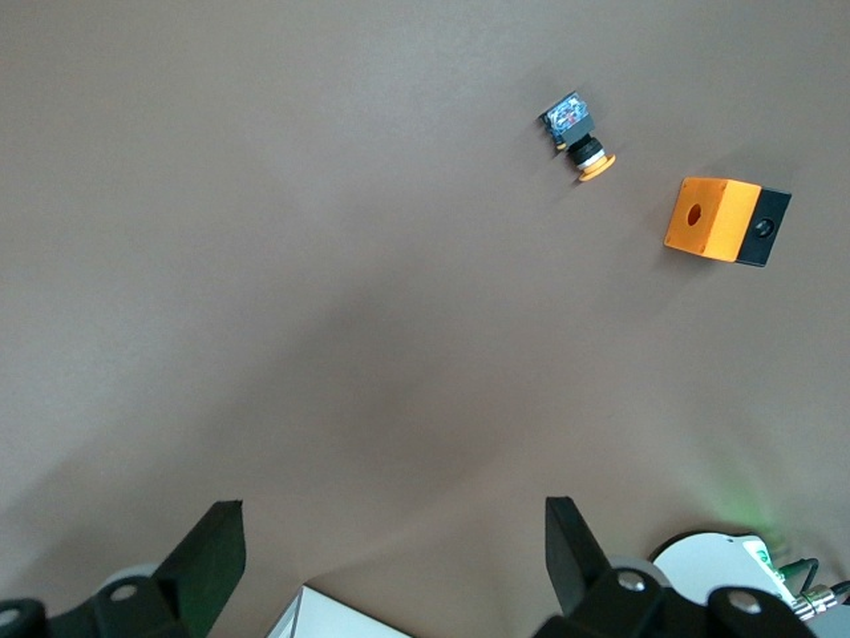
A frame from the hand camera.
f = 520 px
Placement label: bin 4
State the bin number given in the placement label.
Bin 4
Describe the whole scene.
A mostly bare grey-brown surface has two objects towards the upper right: an orange box with a black end and holes in it, and a small blue-and-black component with a yellow-orange cap. Two black gripper fingers come in from the bottom edge, with part of a white object between them. At the lower right there is a round white device with a metal connector and cables, and a faint green glow on the surface beside it.
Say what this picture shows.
A robot gripper's black fingers reach in over a plain grey-brown surface that holds an orange-and-black box and a small part with a yellow-orange cap.
Are the gripper fingertips closer than 300 mm to the orange-and-black cube at column 724, row 223? Yes or no?
no
